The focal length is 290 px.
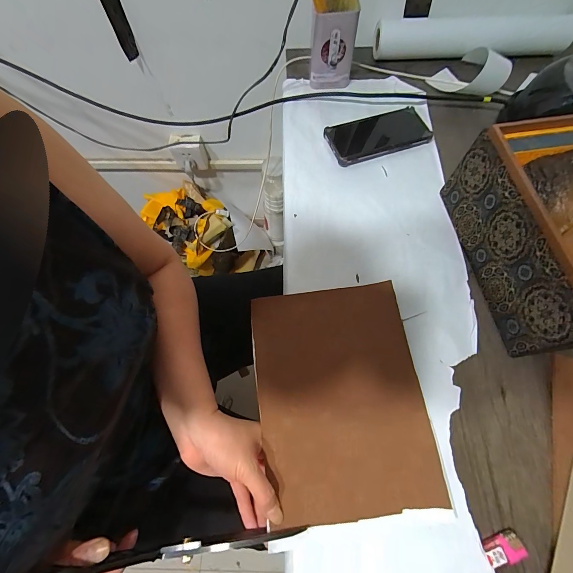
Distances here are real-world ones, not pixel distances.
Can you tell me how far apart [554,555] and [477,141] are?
1.465 ft

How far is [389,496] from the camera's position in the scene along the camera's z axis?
0.31 m

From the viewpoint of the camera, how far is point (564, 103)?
41.8 centimetres

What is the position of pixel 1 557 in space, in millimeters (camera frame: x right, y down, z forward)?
(-182, 174, 187)

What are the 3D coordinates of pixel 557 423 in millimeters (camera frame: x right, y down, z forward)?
(304, 154, 329)

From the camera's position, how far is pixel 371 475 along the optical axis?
31.5cm

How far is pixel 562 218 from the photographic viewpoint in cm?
35.2

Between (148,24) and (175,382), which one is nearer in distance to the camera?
(175,382)

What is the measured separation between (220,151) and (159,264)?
0.62 metres

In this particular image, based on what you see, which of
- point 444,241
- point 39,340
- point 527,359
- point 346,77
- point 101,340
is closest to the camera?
point 39,340

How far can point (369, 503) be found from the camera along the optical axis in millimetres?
306

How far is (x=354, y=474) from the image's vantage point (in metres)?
0.32

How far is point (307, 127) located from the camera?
0.52 m

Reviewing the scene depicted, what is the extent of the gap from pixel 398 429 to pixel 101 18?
864mm

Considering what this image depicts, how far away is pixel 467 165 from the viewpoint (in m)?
0.38

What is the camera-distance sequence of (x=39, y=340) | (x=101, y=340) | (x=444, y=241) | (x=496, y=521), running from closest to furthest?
(x=39, y=340), (x=101, y=340), (x=496, y=521), (x=444, y=241)

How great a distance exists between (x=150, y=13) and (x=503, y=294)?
0.79m

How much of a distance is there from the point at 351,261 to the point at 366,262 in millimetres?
21

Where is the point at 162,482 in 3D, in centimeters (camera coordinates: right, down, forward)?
(-16.3, 25.7, 38.3)

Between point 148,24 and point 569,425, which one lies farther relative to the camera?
point 148,24

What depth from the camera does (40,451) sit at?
8.35 inches

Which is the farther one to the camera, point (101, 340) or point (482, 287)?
point (482, 287)

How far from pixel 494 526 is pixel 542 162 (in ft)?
1.36
